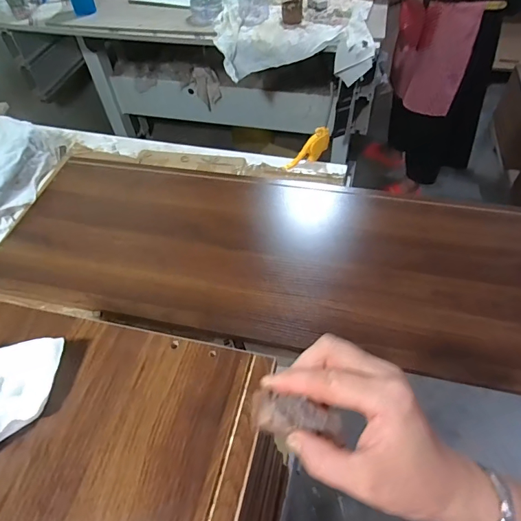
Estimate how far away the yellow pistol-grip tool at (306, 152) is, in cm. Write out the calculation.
Edge pixels: (325, 126), (288, 170)
Real size parallel to the image plane ≈ 12.3 cm
Size in pixels = √((325 − 288)² + (170 − 126)²) = 57 px
Focal length ≈ 400 px
Distance = focal length × real size ÷ size in pixels = 400 × 12.3 ÷ 57 = 86.3 cm
